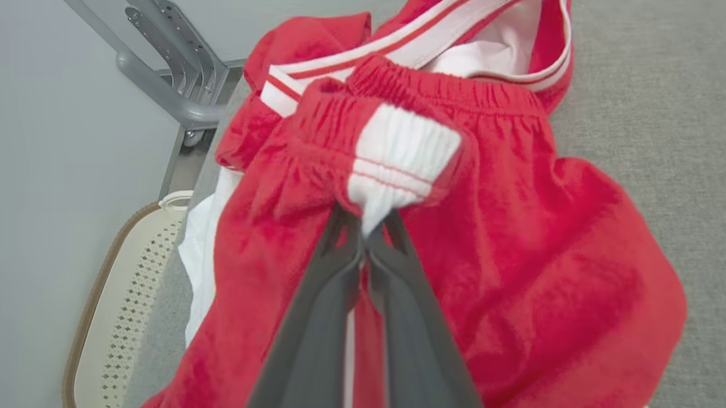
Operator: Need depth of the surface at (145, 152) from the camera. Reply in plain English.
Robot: From the lens, the surface at (145, 152) is about 22.4in away.
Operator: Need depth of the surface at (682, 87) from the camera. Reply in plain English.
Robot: From the lens, the surface at (682, 87) is about 6.9in away.
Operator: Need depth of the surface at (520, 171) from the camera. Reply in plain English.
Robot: From the lens, the surface at (520, 171) is about 5.7in away.
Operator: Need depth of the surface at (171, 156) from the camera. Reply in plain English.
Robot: From the lens, the surface at (171, 156) is about 24.7in away.
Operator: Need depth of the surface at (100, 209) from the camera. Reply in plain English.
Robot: From the lens, the surface at (100, 209) is about 19.3in away.
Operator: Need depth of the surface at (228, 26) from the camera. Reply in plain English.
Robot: From the lens, the surface at (228, 26) is about 24.3in away.
